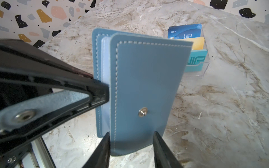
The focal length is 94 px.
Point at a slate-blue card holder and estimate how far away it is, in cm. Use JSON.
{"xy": [142, 87], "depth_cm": 7.1}
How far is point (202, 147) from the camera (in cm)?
20.1
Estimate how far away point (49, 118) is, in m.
0.07
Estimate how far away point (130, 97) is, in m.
0.07
